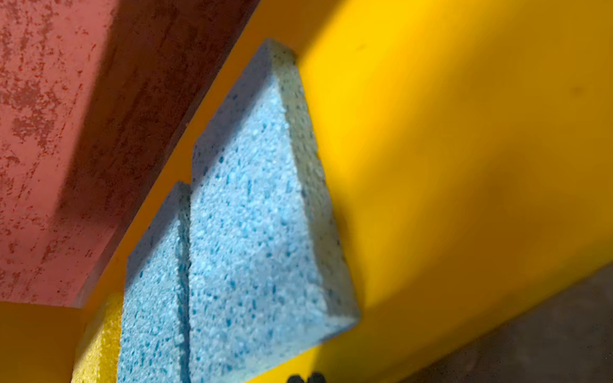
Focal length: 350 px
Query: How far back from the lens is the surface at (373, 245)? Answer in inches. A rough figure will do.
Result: Approx. 4 in
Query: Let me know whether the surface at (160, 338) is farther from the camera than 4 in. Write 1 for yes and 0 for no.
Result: 1
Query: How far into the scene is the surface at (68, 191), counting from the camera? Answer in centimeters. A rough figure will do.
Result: Approx. 40 cm
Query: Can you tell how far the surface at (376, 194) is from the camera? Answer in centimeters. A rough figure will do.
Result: Approx. 10 cm
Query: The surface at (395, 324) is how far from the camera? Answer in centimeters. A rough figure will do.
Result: Approx. 9 cm
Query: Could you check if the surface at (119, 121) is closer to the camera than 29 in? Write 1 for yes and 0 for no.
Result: 1
